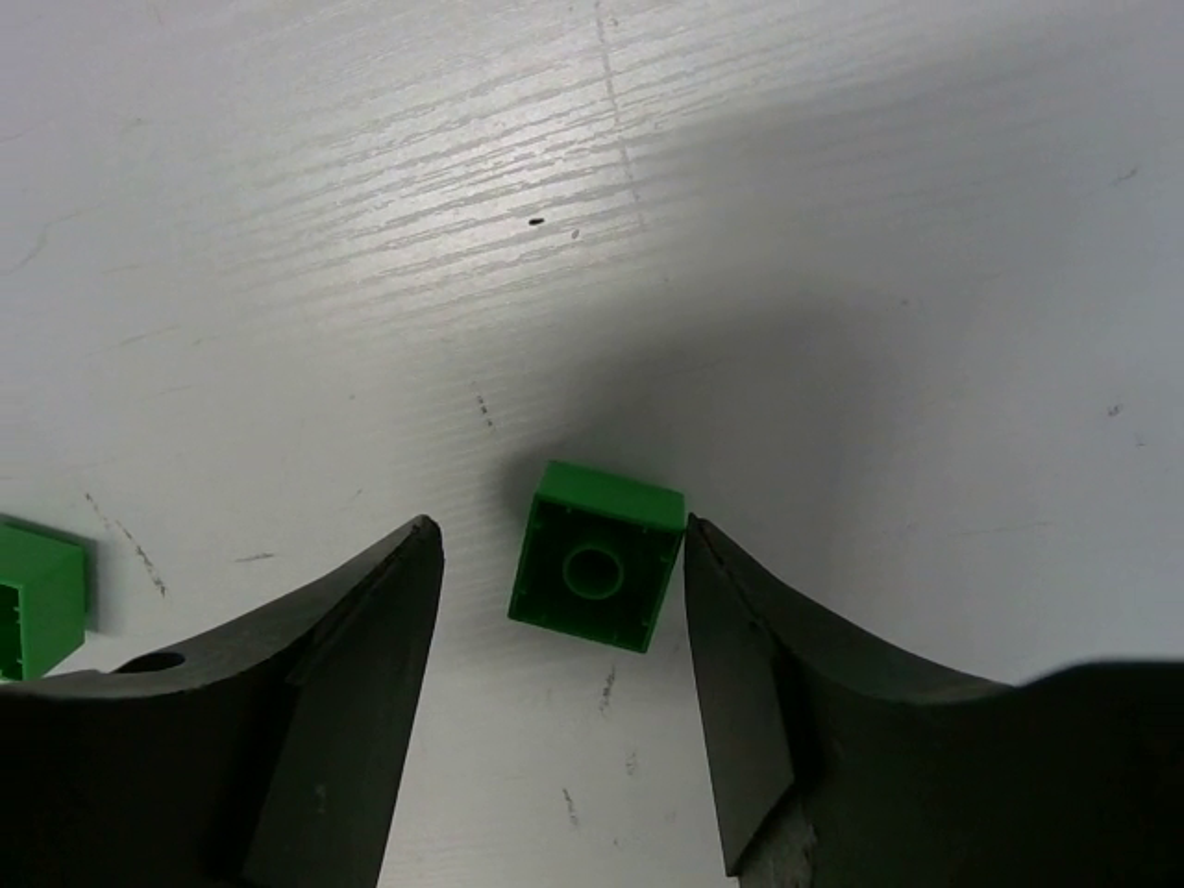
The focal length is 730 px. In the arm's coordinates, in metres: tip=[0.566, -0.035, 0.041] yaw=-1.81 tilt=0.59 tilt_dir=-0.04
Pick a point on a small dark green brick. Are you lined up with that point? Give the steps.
Small dark green brick: at (596, 565)
Where the gripper would land: (565, 526)
Offset right in the image ~ 0.006 m
Offset up in the image ~ -0.009 m
Image right, in the arm's axes = (cos(yaw), sin(yaw)) = (cos(-1.81), sin(-1.81)) = (-0.237, -0.972)
Image up, in the arm's axes = (-sin(yaw), cos(yaw)) = (0.972, -0.237)
Move = offset right * image right + offset up * image up = 0.006 * (-0.237, -0.972) + (-0.009) * (0.972, -0.237) = (-0.010, -0.004) m
Goal = tip + move = (0.566, -0.035) + (-0.010, -0.004) = (0.556, -0.039) m
Length of the move = sqrt((-0.010)**2 + (-0.004)**2) = 0.011 m
Lined up (within 0.02 m)? 0.011 < 0.02, so yes
